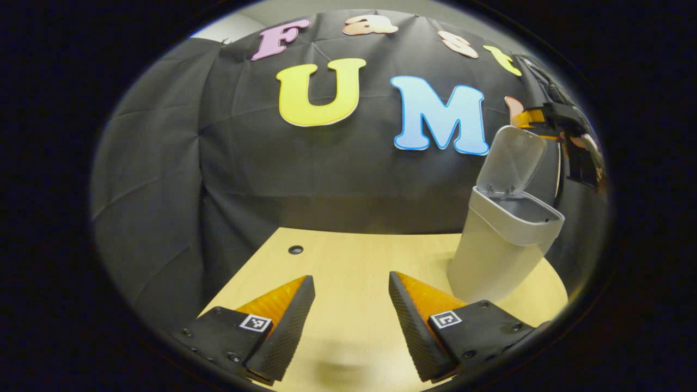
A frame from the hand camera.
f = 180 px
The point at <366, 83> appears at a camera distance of 18.8 inches.
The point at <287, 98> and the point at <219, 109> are 17.3 inches apart.
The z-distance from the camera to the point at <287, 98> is 21.1 inches.
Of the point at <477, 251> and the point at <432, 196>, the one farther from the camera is the point at <432, 196>.
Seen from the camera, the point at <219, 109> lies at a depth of 23.2 inches.
